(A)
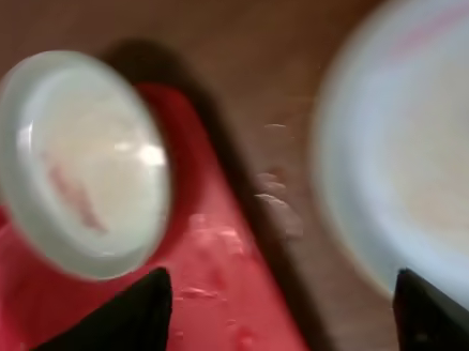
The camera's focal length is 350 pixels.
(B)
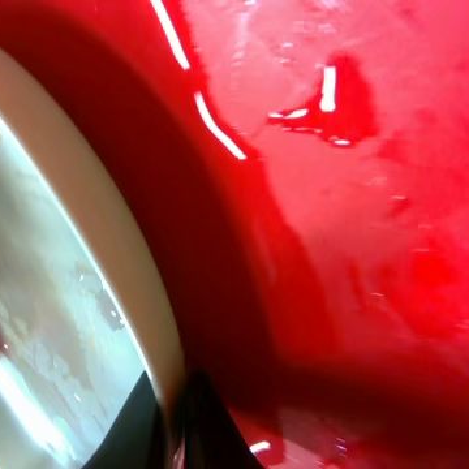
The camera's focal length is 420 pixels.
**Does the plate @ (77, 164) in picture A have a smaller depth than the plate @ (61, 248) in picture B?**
no

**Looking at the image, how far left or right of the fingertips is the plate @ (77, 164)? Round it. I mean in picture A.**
left by 0.18 meters

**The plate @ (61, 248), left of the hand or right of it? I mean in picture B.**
left

